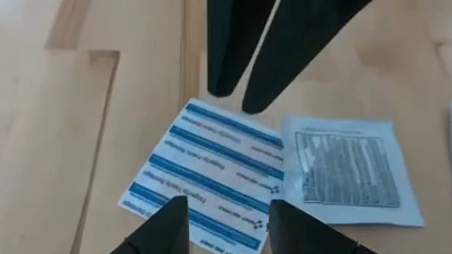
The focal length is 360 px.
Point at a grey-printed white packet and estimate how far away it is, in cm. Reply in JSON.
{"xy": [351, 170], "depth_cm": 15.5}
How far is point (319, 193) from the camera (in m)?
0.148
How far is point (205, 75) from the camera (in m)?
0.186
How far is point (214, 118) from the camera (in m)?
0.170
